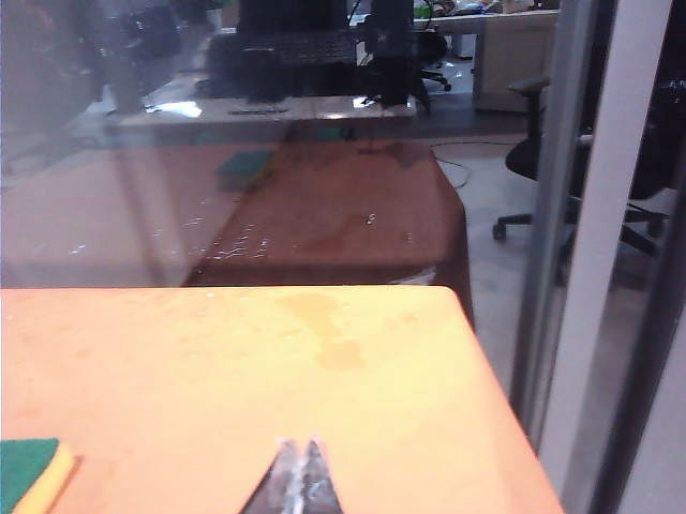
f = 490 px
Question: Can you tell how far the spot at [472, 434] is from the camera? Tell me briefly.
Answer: 341 mm from the camera.

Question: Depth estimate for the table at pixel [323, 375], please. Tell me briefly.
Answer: Looks like 399 mm.

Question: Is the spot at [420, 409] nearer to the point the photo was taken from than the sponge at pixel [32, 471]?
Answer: No.

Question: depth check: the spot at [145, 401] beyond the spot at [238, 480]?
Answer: Yes.

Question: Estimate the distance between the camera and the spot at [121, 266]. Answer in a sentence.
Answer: It's about 587 mm away.

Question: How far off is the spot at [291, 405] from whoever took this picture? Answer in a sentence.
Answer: It's roughly 371 mm from the lens.

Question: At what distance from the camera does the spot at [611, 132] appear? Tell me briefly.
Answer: Close to 383 mm.

